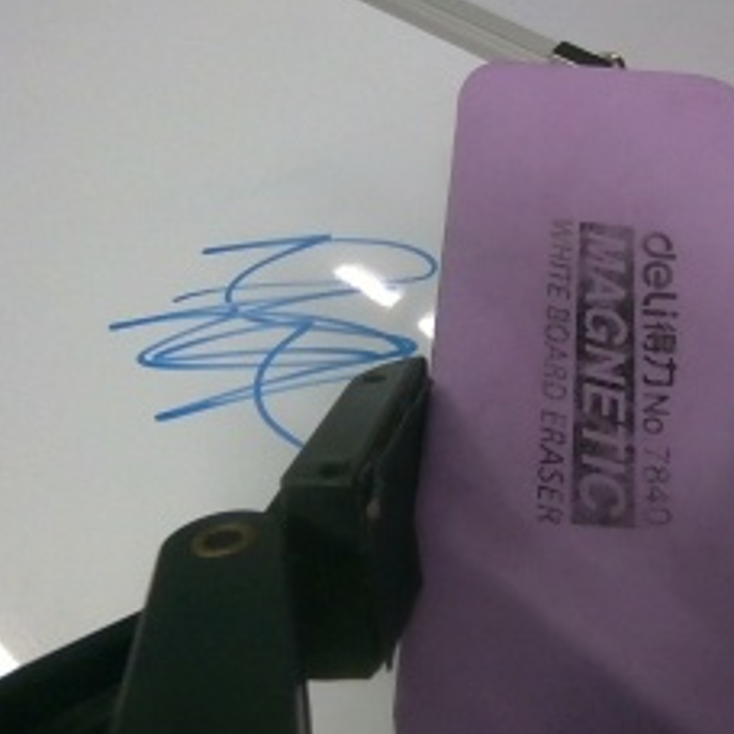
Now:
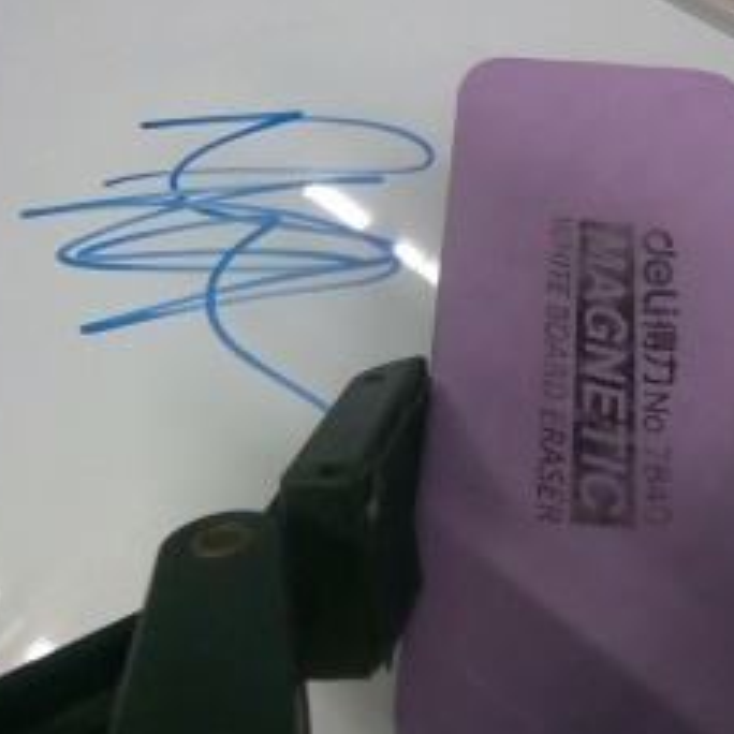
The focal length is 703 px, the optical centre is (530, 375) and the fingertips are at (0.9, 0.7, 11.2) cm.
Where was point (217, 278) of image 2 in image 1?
[263, 373]
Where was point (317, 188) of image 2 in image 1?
[344, 297]
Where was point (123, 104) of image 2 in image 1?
[187, 236]
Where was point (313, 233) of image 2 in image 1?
[341, 333]
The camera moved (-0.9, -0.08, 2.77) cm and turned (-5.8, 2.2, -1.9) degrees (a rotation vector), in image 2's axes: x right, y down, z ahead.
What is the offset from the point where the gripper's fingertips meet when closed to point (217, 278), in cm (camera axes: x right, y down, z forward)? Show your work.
Same point in image 1: (263, 373)
Lens distortion: small
Corrected for the turn = (263, 373) rotated by (5.8, -2.2, 1.9) degrees = (231, 291)
Shift in x = 231 - 217 = 14 px
Pixels from centre = 231 - 530 = -299 px
Depth = (focal length * move right - pixels from centre * move ahead) / shift = (703 * (-0.9) - (-299) * 2.77) / 14 = (-632.7 - (-828.23)) / 14 = 195.53 / 14 = 14.0 cm
Right of the camera = (x - centre x) * depth / focal length = (217 - 530) * 14.0 / 703 = -6.2 cm
Down from the camera = (y - centre y) * depth / focal length = (278 - 375) * 14.0 / 703 = -1.9 cm
From the fingertips = (right, down, depth) - fingertips = (-6.2, -1.9, 14.0) - (0.9, 0.7, 11.2) = (-7.1, -2.6, 2.8) cm
Would the fingertips close on that exact spot? no
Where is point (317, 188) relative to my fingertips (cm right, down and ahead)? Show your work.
Same point in image 1: (344, 297)
Lens distortion: small
Corrected for the turn = (344, 297) rotated by (5.8, -2.2, 1.9) degrees = (315, 216)
Shift in y = 216 - 188 = 28 px
Pixels from centre = 216 - 375 = -159 px
Depth = (focal length * move down - pixels from centre * move ahead) / shift = (703 * (-0.08) - (-159) * 2.77) / 28 = (-56.24 - (-440.43)) / 28 = 384.19 / 28 = 13.7 cm
Right of the camera = (x - centre x) * depth / focal length = (317 - 530) * 13.7 / 703 = -4.2 cm
Down from the camera = (y - centre y) * depth / focal length = (188 - 375) * 13.7 / 703 = -3.6 cm
From the fingertips = (right, down, depth) - fingertips = (-4.2, -3.6, 13.7) - (0.9, 0.7, 11.2) = (-5.1, -4.3, 2.5) cm
Would the fingertips close on that exact spot? no
